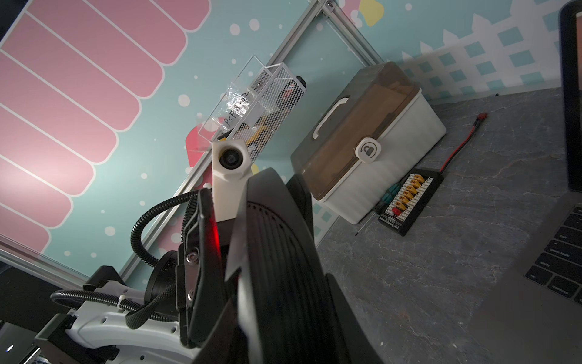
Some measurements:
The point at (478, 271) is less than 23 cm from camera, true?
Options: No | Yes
No

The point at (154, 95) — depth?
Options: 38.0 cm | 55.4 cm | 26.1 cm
55.4 cm

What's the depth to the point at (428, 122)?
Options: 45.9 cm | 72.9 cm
45.9 cm

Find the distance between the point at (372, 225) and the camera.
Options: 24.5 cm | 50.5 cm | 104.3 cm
50.5 cm

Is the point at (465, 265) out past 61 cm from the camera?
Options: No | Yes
No

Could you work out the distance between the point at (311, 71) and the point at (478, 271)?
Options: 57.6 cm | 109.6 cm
57.6 cm

